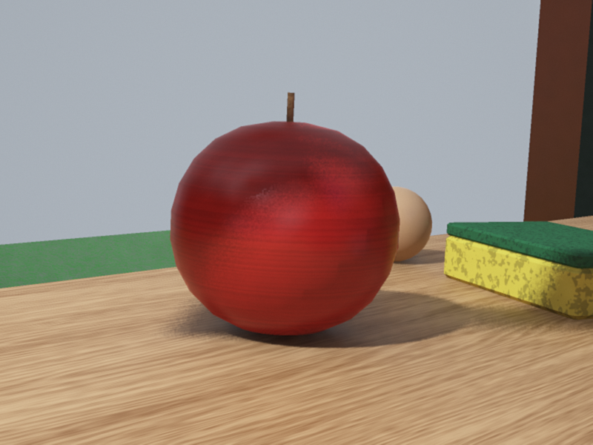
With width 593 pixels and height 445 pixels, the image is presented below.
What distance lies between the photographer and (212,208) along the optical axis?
0.31 m

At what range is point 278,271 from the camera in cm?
30.1

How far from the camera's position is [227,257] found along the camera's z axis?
0.996ft

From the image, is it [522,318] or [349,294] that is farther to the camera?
[522,318]

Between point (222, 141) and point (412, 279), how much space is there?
166 millimetres

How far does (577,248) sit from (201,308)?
0.513 feet

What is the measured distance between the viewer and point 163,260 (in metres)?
4.85

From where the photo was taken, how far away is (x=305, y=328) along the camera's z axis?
319 mm

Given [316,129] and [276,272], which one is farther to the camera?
[316,129]

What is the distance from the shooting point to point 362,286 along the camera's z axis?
1.031 feet

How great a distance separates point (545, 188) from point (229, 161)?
17.171ft

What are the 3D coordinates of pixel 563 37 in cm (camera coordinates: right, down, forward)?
(145.4, -100.6, 517.9)

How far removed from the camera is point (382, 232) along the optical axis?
1.032 feet

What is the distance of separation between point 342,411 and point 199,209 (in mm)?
89

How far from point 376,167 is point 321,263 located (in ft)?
0.14

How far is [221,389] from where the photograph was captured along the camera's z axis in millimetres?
270

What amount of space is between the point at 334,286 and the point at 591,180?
2.07 m

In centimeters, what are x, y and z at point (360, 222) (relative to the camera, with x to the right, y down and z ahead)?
(2.1, 0.0, 30.7)

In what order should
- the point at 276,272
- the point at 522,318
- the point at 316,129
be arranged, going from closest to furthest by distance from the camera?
the point at 276,272, the point at 316,129, the point at 522,318

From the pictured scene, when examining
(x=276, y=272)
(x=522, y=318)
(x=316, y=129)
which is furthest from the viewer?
(x=522, y=318)

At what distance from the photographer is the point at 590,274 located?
0.38 m

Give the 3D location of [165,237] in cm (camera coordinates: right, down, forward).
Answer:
(-77.6, 9.0, 564.3)
